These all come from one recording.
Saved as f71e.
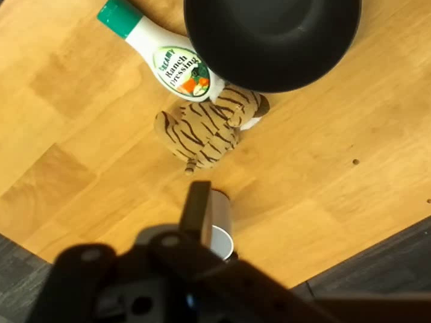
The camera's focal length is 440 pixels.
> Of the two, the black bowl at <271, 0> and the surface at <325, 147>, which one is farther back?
The surface at <325, 147>
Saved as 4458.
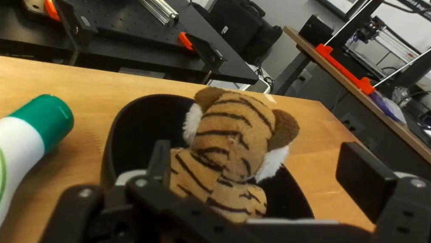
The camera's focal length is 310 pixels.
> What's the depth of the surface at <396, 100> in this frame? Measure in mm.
1427 millimeters
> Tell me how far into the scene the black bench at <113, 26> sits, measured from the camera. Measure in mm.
422 millimeters
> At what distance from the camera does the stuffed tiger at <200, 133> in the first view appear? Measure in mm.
503 millimeters
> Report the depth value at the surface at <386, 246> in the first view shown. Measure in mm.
1740 millimeters
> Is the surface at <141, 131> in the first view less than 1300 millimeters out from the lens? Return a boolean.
True
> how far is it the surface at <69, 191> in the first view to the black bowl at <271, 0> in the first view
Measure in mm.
416 millimeters
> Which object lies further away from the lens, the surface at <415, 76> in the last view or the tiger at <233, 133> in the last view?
The surface at <415, 76> in the last view
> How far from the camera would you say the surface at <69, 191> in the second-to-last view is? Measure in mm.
688 millimeters
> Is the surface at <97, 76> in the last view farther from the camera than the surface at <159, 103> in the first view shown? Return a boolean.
False
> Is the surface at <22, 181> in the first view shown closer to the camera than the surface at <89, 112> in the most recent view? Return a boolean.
False
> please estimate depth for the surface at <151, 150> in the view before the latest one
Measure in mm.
622 millimeters
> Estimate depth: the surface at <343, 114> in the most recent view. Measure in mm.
1999 millimeters
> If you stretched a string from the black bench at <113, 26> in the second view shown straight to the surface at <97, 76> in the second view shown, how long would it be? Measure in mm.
125 millimeters
